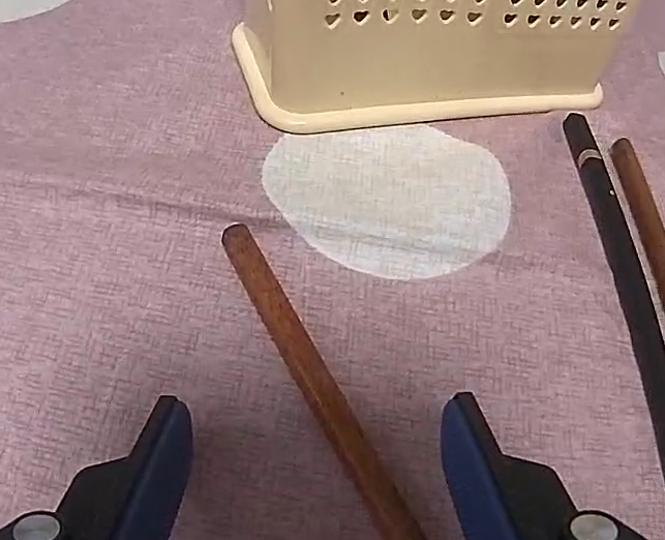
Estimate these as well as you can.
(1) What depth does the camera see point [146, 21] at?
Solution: approximately 21.5 centimetres
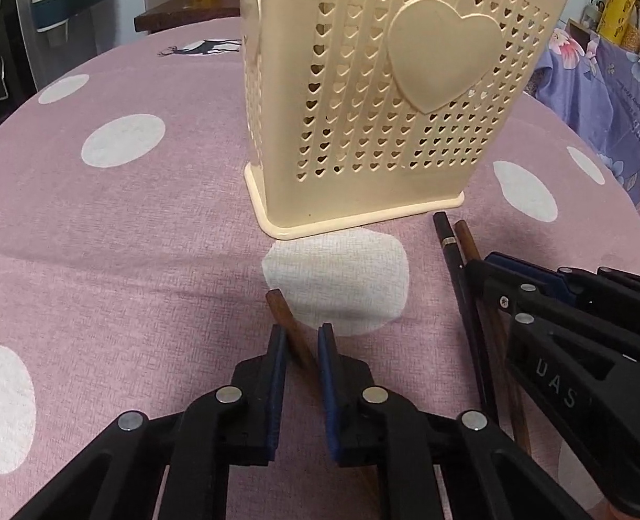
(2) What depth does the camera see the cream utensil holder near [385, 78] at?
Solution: approximately 9.9 centimetres
